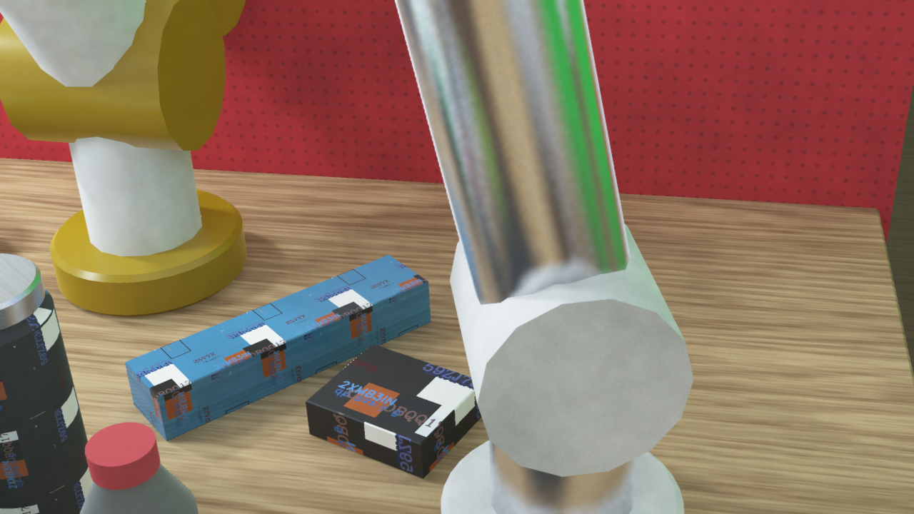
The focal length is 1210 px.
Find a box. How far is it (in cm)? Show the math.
Pixel: (395, 410)
Edges: (329, 381), (464, 434)
Size in pixels = sqrt((464 - 329)^2 + (434 - 381)^2) = 145 px
Real size: about 9.0 cm
Depth = focal length * real size / size in pixels = 1210 * 9.0 / 145 = 75.1 cm
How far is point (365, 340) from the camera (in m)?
0.810
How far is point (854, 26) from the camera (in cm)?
89.2
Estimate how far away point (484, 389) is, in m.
0.527
